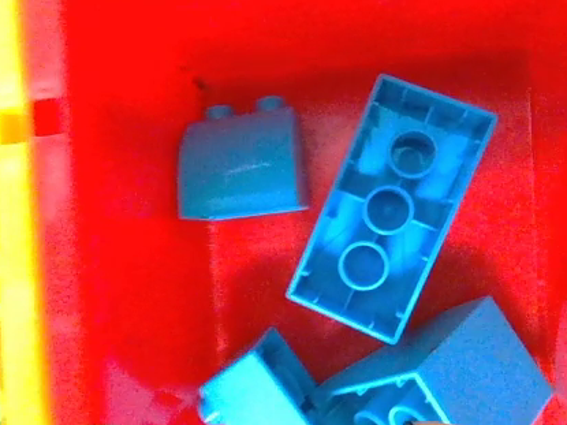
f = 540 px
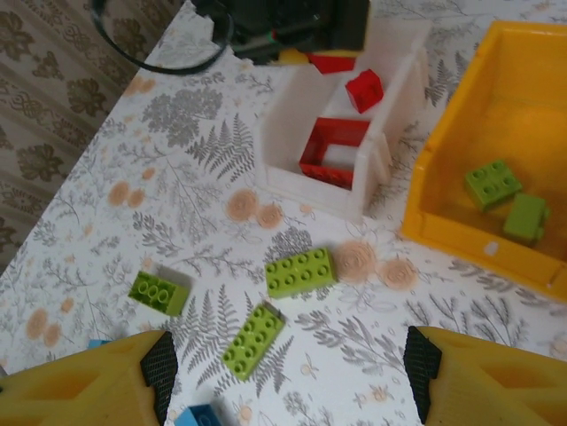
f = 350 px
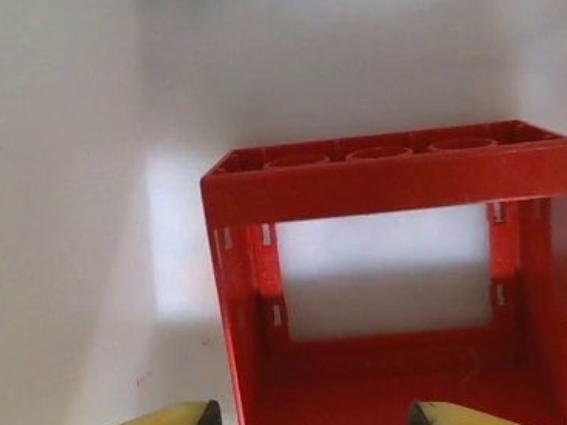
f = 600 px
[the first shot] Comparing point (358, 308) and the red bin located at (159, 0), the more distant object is point (358, 308).
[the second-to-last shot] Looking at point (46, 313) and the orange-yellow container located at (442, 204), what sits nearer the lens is the orange-yellow container located at (442, 204).
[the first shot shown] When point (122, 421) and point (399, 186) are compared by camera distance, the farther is point (399, 186).
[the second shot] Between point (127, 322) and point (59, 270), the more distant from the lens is point (59, 270).
